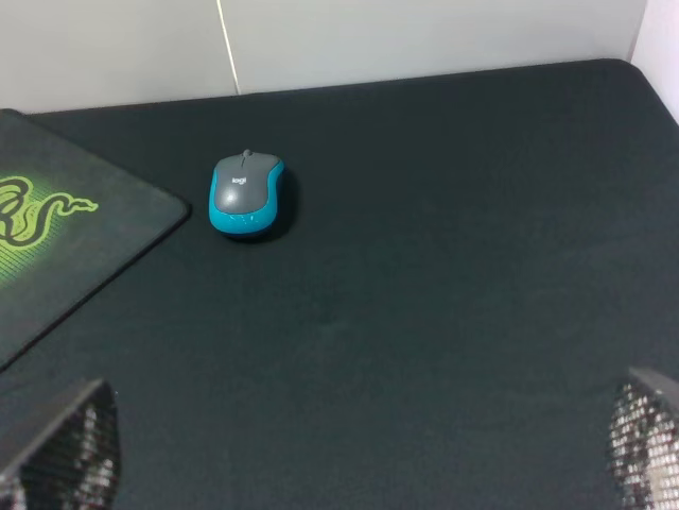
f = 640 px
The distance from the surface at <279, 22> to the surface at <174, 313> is 12 inches.
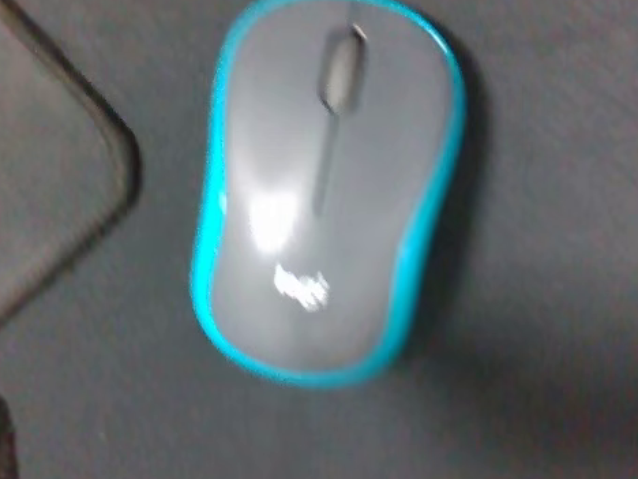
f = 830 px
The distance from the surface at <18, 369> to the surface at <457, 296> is 5 inches.
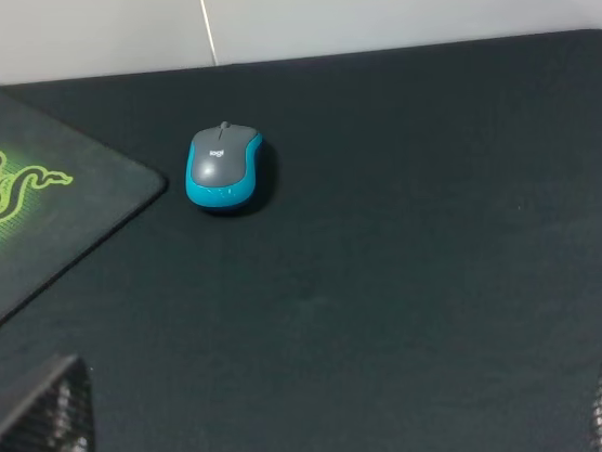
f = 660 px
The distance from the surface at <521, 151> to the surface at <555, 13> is 7 inches.
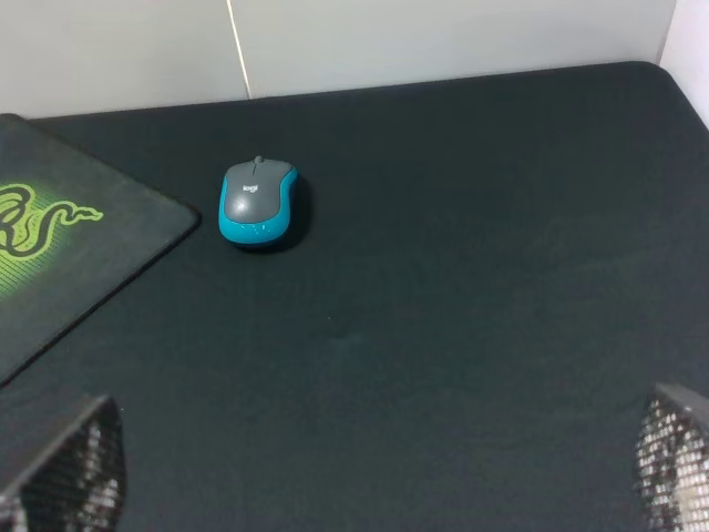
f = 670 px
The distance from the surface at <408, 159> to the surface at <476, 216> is 4 inches.
